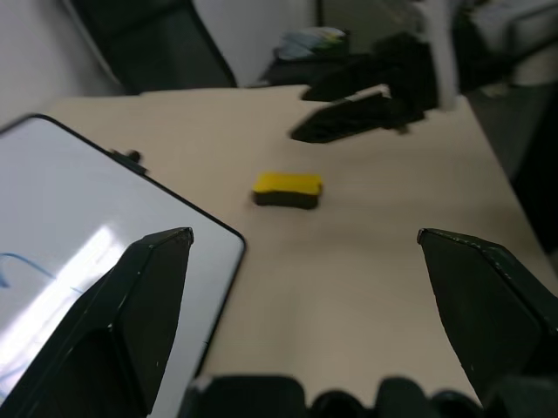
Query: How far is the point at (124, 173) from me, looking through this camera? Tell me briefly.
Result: The point at (124, 173) sits about 0.274 metres away.
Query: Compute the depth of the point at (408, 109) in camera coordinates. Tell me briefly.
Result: It's 0.244 metres away.
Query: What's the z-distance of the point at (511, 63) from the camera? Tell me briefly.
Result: It's roughly 0.218 metres from the lens.
